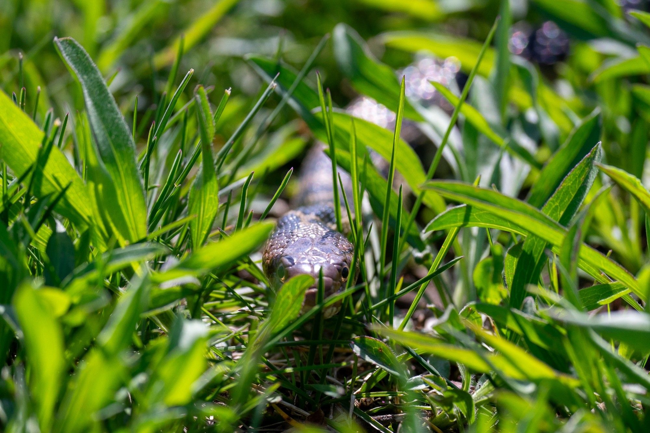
Depth-wise, of the blade of grass with pointed tip at (x=451, y=126) and the spot at (x=597, y=0), the nearer is the blade of grass with pointed tip at (x=451, y=126).
The range from the camera to the spot at (x=56, y=247) is 10.6 inches.
A string stretched from the blade of grass with pointed tip at (x=451, y=126) to the spot at (x=56, y=247) would measure 6.8 inches.
The estimated distance from the spot at (x=597, y=0) to the broad green leaf at (x=533, y=227) is 10.3 inches.
The camera sees the broad green leaf at (x=533, y=227) at a depth of 11.1 inches.
